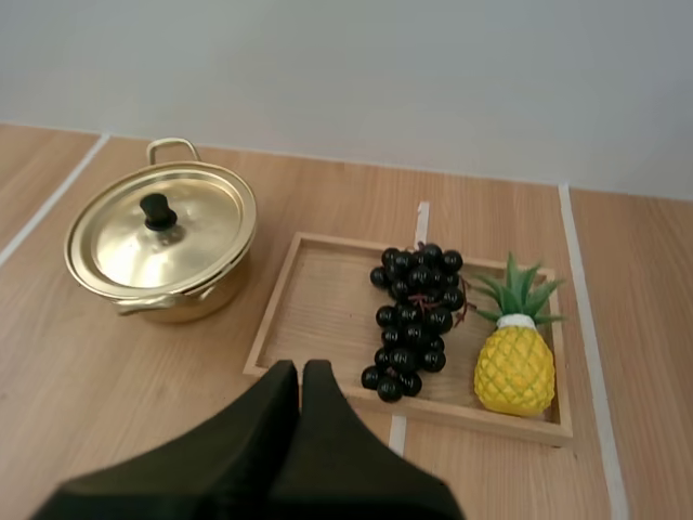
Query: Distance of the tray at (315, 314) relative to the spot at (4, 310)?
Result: ~316 millimetres
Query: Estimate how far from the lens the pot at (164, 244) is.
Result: ~367 millimetres
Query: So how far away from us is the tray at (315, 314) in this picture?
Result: ~400 millimetres
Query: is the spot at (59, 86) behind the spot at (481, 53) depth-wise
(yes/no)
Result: yes
